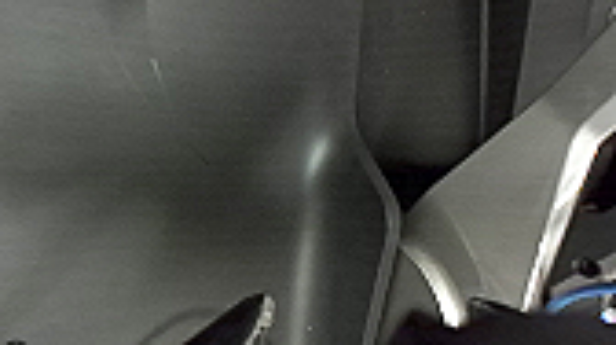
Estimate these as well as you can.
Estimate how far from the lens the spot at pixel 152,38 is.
approx. 142 millimeters

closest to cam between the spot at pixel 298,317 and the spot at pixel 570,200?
the spot at pixel 570,200

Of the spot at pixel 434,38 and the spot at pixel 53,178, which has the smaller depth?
the spot at pixel 53,178

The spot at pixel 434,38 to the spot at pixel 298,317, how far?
approx. 249 millimeters

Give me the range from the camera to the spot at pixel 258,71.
approx. 170 millimeters

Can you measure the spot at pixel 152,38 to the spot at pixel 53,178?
approx. 72 millimeters

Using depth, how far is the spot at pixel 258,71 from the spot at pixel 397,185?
approx. 165 millimeters

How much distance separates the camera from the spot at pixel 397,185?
approx. 283 millimeters

